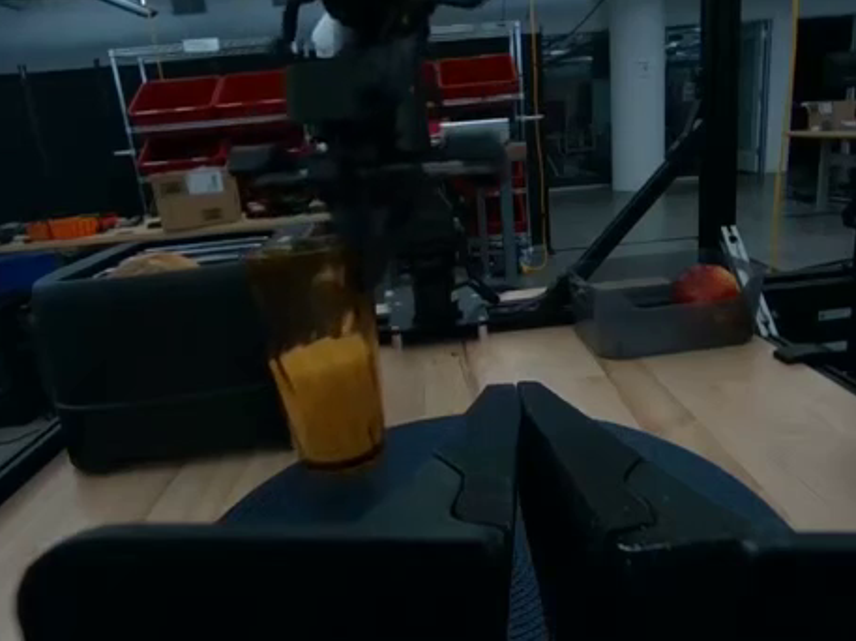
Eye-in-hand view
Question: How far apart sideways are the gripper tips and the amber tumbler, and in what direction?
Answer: 109 millimeters to the left.

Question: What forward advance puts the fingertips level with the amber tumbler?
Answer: 272 millimeters.

